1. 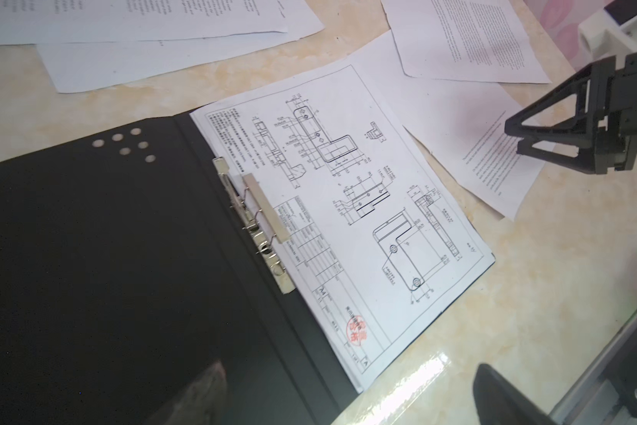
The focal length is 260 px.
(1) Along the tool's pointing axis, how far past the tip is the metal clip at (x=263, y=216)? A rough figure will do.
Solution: 0.16 m
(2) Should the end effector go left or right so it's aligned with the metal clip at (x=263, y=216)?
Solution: left
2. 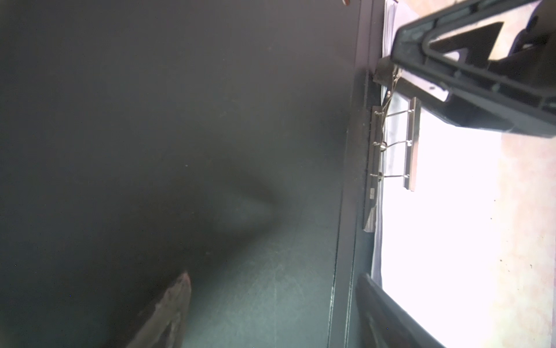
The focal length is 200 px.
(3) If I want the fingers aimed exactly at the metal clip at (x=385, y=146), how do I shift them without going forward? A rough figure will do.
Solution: 0.10 m right, 0.03 m up
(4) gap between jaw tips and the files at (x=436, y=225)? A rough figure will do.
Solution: 0.21 m
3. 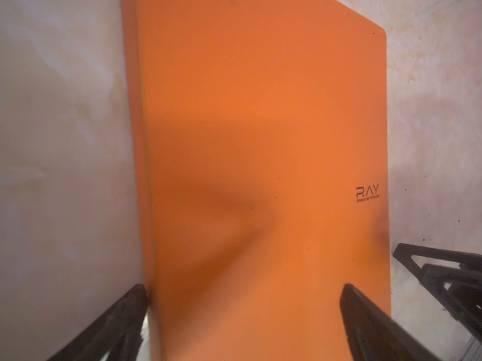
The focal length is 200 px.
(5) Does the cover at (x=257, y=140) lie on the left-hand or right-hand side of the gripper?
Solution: right
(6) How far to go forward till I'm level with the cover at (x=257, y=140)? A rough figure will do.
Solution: 0.05 m
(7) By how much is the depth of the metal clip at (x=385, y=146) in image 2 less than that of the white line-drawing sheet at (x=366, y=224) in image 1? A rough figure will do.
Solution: 0.12 m
